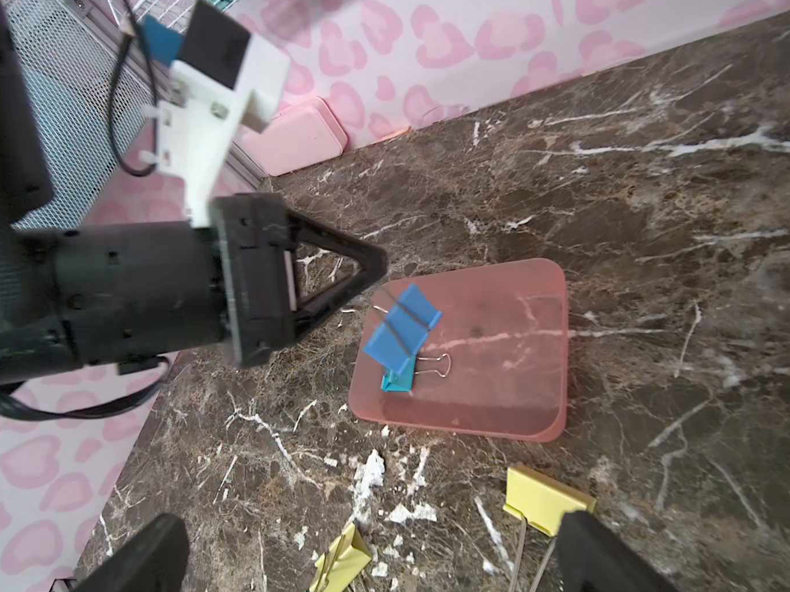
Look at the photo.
**Please identify whether the dusty-pink storage box at (496, 350) or the blue binder clip at (403, 329) is closer to the gripper's fingertips.**
the blue binder clip

**The blue binder clip at (403, 329): which way does the yellow clip at (545, 498) have to move to get there, right or left?**
left

**On screen, must the yellow clip at (545, 498) move down or up to reach the dusty-pink storage box at (496, 350)?**
up

